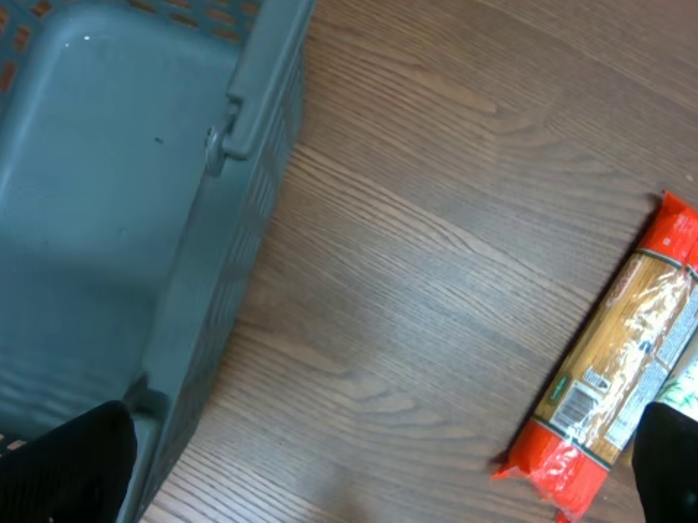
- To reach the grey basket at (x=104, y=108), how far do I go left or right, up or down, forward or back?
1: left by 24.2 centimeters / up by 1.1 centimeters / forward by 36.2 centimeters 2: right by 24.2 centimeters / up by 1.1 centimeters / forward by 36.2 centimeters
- 1
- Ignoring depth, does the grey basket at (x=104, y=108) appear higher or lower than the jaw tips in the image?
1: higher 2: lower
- 1
